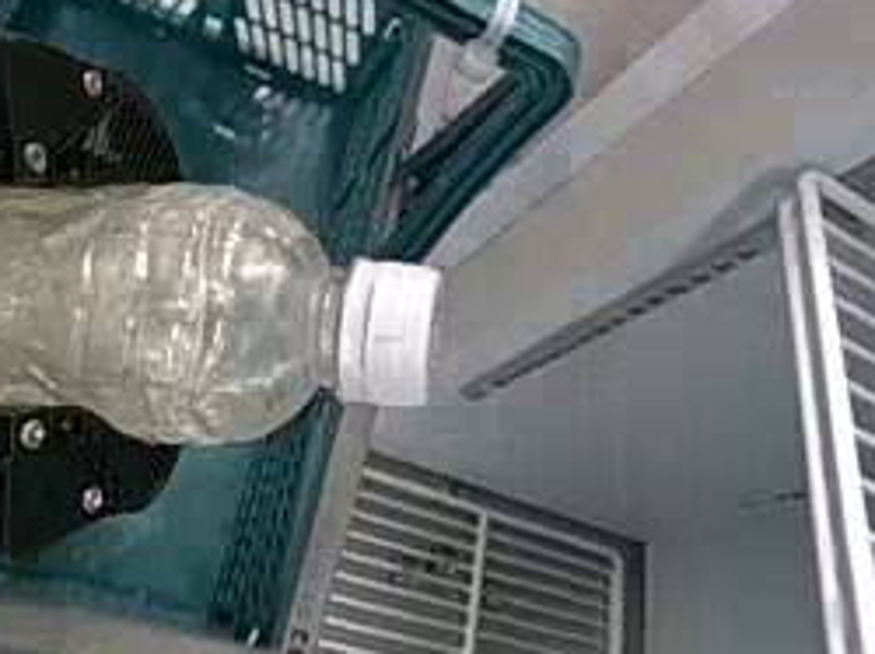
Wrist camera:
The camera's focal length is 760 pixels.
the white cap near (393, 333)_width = 1.7 centimeters.
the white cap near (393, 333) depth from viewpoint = 14.4 centimeters.
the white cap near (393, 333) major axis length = 2.8 centimeters.
